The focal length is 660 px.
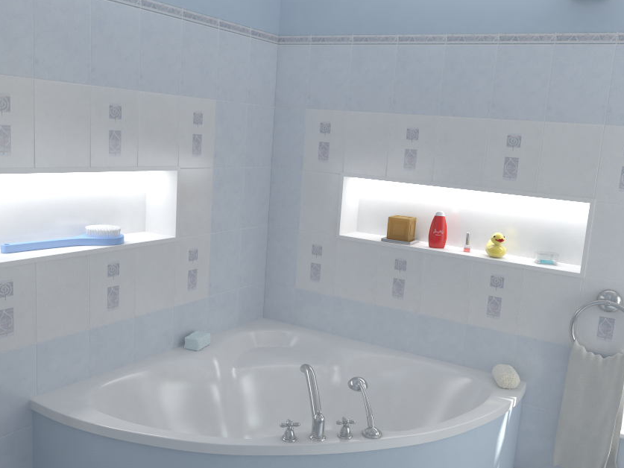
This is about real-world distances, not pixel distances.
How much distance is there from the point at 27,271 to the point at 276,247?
1.55 m

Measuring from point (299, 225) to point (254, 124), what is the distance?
61cm

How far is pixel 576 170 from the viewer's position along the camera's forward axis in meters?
2.91

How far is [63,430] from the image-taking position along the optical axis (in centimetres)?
250

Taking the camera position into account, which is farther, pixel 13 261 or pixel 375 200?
pixel 375 200

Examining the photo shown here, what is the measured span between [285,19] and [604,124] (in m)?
1.75

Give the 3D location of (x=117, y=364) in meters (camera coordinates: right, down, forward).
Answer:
(-0.87, 0.58, 2.96)

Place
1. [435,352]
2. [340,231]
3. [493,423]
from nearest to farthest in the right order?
[493,423] → [435,352] → [340,231]

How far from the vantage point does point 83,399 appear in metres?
2.62

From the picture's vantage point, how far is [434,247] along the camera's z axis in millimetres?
3352

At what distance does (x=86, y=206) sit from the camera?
2.94 meters

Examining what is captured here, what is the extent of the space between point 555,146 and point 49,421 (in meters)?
2.40

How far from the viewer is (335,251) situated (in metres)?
3.59

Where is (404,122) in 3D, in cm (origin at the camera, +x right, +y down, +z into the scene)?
(46, -56, 331)

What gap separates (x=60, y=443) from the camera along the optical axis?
2517 mm

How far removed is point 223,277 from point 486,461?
1.61 m

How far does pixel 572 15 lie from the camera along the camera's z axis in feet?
9.38

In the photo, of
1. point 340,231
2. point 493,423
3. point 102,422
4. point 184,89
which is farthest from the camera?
point 340,231

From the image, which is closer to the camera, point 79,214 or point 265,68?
point 79,214

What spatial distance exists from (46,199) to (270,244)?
137 cm

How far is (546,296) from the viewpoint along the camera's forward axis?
303 cm

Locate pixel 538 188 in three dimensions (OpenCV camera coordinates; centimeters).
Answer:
(103, -21, 300)
